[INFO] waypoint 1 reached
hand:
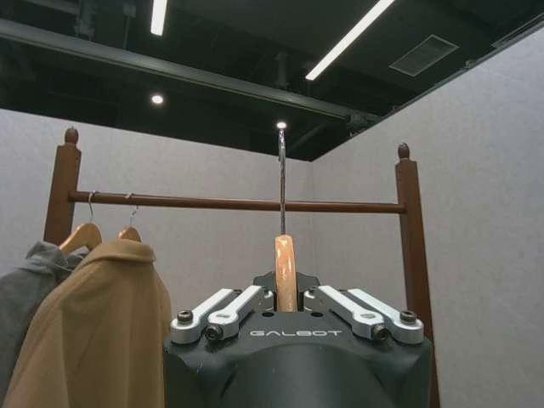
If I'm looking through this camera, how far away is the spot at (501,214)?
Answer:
Approximately 1.32 m.
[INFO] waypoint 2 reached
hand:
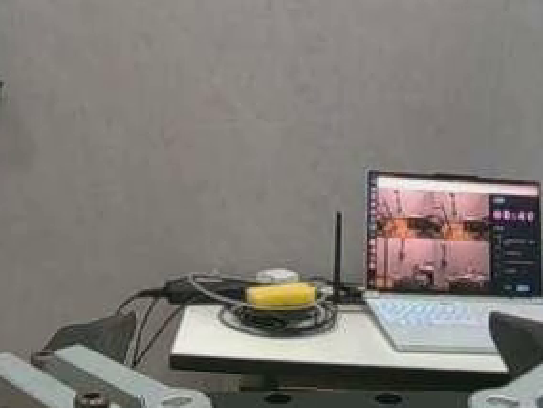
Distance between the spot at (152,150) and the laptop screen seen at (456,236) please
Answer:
0.65 m
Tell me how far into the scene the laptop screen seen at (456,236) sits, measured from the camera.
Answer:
The depth is 1.43 m.
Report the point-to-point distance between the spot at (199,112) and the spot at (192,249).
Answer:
0.29 m or so.
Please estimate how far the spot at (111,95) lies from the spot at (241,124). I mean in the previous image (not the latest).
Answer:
Just about 2.13 m.
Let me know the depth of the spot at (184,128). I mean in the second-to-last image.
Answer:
I'd say 5.57 m.
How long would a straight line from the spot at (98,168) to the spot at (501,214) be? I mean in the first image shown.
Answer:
2.20 m or so.
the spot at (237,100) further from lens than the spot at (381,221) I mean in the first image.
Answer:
Yep.
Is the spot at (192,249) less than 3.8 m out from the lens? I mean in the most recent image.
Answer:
Yep.
